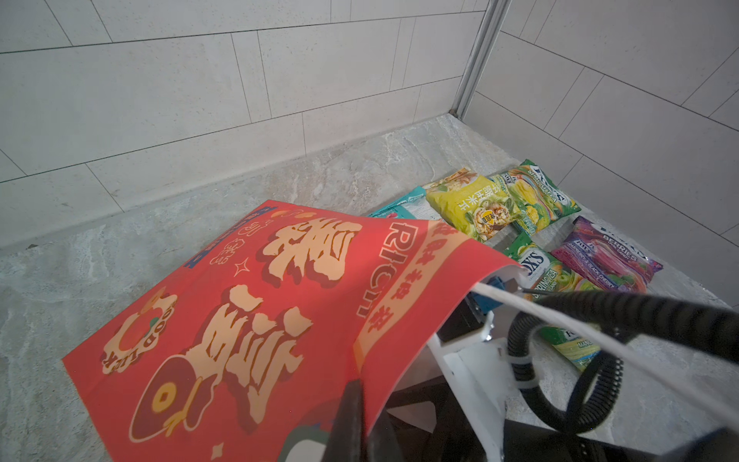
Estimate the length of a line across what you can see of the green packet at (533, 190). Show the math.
Actual size ≈ 12.7 cm
Opposite edges: (521, 164), (550, 223)
Size in pixels = √((550 - 521)² + (223 - 164)²) = 66 px
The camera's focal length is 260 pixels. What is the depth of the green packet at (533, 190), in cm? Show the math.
Distance from the camera = focal length × actual size / size in pixels = 260 × 12.7 / 66 = 50.0 cm
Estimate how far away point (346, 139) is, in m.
0.582
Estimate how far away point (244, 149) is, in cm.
47.0
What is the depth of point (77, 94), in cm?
31.7
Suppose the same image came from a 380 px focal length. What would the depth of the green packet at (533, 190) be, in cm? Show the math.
Distance from the camera = focal length × actual size / size in pixels = 380 × 12.7 / 66 = 73.1 cm
